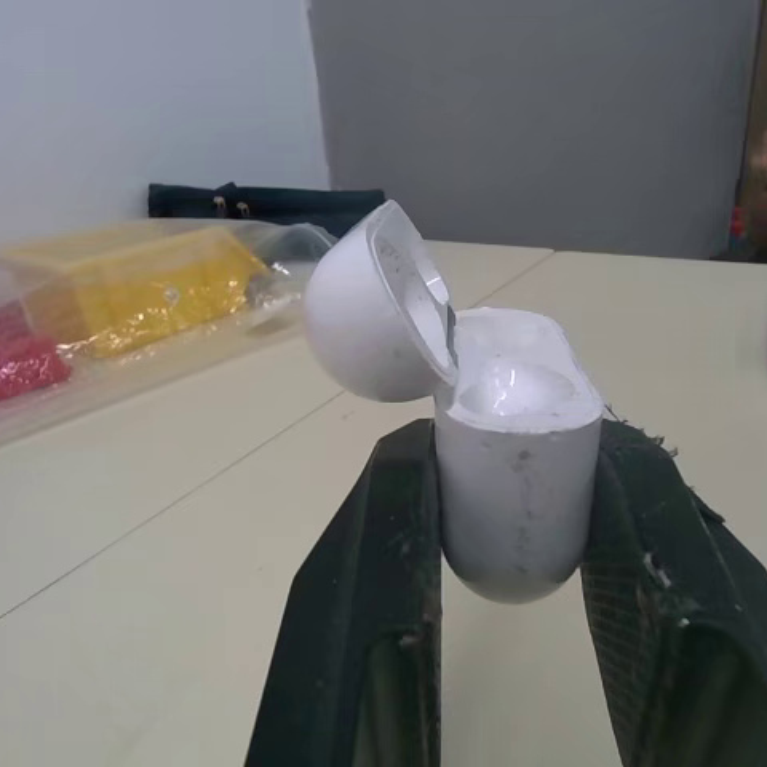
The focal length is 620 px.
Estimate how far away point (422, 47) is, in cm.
82.7
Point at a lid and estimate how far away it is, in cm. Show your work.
Pixel: (377, 299)
Edge pixels: (341, 241), (418, 399)
Apparent size = √((418 − 341)² + (399 − 241)²) = 176 px
Actual size ≈ 2.2 cm
Distance from the camera = focal length × actual size ÷ apparent size = 620 × 2.2 ÷ 176 = 7.8 cm
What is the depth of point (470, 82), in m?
0.83
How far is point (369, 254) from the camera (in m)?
0.07
